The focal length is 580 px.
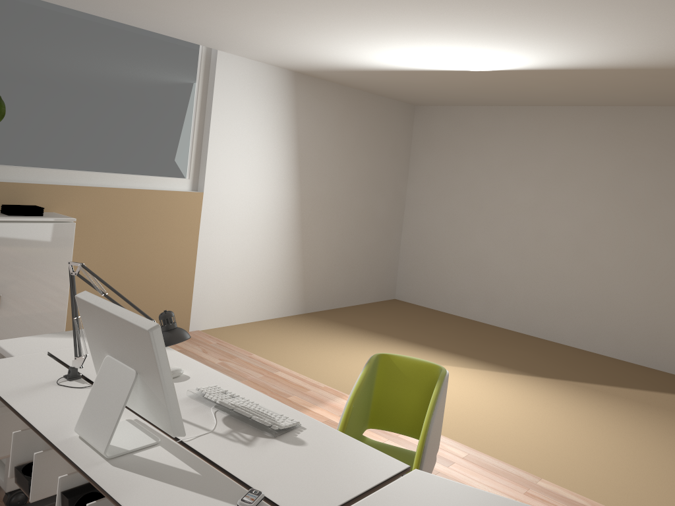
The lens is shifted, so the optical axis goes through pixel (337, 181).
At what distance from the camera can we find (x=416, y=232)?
304 inches

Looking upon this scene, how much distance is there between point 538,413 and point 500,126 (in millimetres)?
3657

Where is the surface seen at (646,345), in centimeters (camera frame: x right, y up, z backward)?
(311, -166, -584)

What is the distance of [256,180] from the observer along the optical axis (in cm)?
583

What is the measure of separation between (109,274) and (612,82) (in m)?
4.52

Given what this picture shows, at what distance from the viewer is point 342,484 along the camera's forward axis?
67.4 inches

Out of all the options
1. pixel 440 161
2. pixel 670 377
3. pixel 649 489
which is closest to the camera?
pixel 649 489

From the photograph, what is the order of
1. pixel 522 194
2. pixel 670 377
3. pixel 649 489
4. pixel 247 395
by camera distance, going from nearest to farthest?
1. pixel 247 395
2. pixel 649 489
3. pixel 670 377
4. pixel 522 194

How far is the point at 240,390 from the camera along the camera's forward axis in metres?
2.34

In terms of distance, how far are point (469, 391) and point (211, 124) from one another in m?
3.21

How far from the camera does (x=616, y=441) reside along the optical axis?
393 cm

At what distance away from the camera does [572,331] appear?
20.7 ft

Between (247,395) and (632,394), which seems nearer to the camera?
(247,395)

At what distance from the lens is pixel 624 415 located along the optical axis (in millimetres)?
4428

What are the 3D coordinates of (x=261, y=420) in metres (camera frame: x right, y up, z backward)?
(-0.26, -0.83, -2.01)

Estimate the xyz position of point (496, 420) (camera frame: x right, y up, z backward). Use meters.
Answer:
(1.11, -1.68, -4.08)

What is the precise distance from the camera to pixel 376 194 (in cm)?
736

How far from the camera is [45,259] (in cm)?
399

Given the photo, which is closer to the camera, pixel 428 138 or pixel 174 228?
pixel 174 228

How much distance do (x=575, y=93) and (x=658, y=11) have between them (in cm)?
273

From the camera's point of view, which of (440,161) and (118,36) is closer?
(118,36)

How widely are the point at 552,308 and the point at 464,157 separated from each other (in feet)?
6.80

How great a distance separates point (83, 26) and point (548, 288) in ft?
17.6
